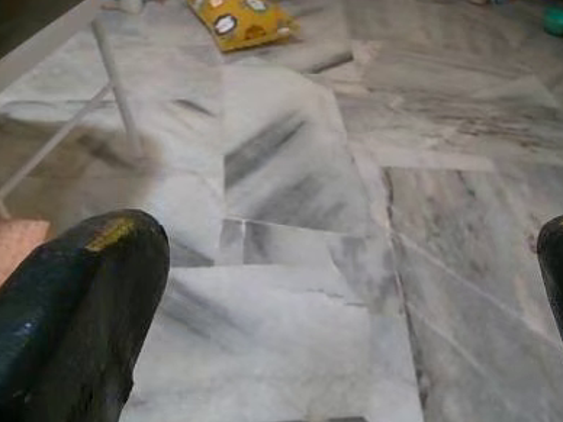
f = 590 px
Prompt: 44 cm — is the bare marble floor seen at x=318, y=287 closer than that to the camera?
Response: No

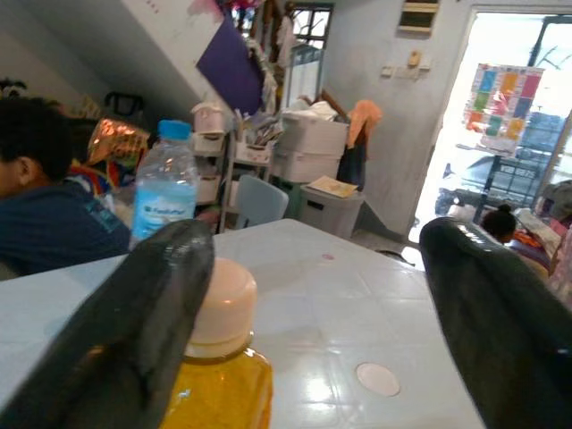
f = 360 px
Prompt: 9 cm — is the juice bottle seen at x=218, y=357 closer than that to the camera?
Response: No

